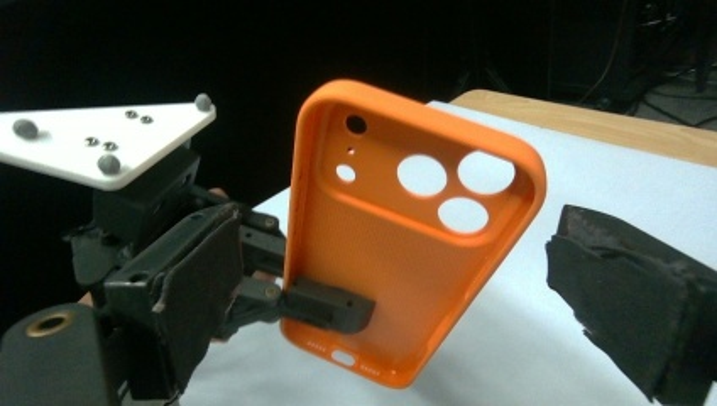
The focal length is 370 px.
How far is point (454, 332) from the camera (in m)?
0.290
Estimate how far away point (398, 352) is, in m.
0.190
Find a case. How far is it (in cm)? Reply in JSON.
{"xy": [406, 246], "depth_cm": 13.8}
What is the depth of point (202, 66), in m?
0.859
